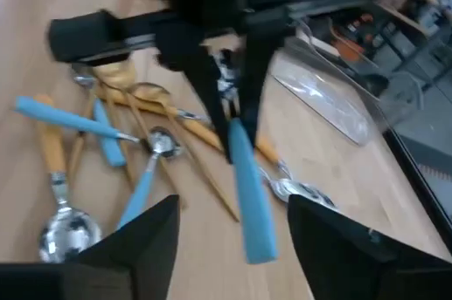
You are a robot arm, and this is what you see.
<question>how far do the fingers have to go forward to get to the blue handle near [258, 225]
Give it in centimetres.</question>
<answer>1.8 centimetres.</answer>
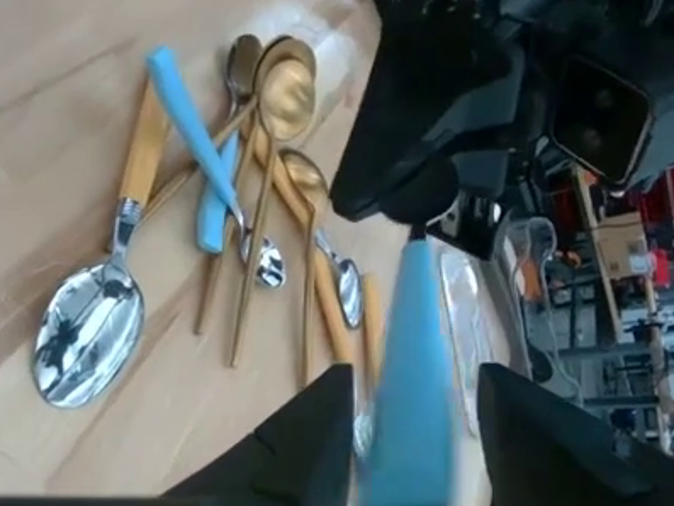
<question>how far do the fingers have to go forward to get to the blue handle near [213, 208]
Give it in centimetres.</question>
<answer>20.8 centimetres.</answer>
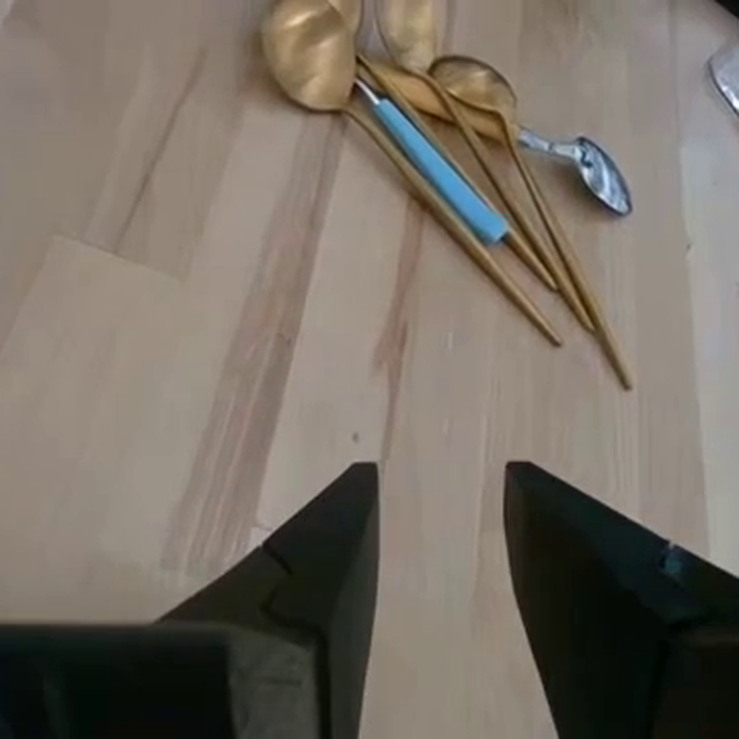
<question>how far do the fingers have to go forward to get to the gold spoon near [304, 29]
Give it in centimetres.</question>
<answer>22.4 centimetres.</answer>
